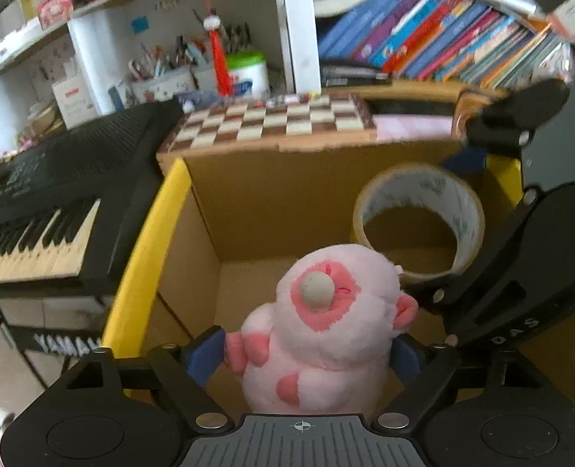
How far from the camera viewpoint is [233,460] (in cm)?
4.6

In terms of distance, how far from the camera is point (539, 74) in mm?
419

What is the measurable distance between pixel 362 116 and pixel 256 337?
1.138 feet

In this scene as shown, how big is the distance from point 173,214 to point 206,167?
0.140 feet

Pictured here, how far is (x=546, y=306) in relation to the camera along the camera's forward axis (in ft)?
0.245

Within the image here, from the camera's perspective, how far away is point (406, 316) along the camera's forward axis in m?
0.119

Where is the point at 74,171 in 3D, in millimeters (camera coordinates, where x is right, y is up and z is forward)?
(-342, 104, 406)

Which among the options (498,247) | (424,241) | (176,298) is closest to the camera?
(498,247)

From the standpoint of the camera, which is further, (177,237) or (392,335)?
(177,237)

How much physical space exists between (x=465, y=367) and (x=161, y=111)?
0.525m

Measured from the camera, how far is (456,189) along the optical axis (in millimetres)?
186

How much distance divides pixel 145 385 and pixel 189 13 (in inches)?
30.00

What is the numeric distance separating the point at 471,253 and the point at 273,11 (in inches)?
25.88

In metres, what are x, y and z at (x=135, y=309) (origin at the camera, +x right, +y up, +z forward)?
(-0.073, -0.035, 0.132)

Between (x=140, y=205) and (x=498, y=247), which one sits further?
(x=140, y=205)

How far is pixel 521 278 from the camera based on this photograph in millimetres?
87

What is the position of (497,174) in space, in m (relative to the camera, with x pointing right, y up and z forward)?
(0.144, 0.044, 0.177)

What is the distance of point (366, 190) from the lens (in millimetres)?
190

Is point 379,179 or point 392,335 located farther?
point 379,179

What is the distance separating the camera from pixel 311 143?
367 millimetres

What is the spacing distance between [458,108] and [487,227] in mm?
246

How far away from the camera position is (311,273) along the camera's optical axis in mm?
113

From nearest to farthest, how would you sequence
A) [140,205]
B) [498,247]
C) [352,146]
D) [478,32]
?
[498,247] < [352,146] < [140,205] < [478,32]
